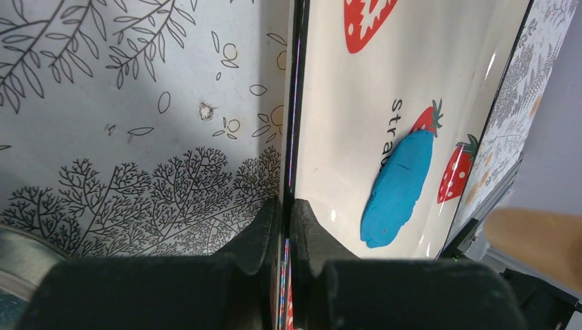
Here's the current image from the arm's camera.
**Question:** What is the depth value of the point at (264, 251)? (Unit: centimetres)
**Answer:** 7.9

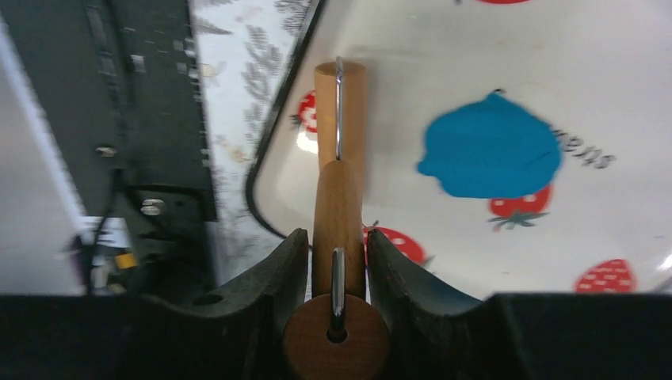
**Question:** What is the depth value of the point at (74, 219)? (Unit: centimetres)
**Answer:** 29.9

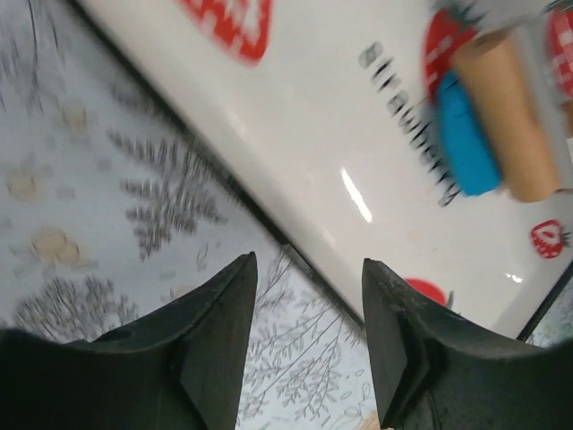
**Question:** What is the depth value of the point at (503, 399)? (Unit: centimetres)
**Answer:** 4.4

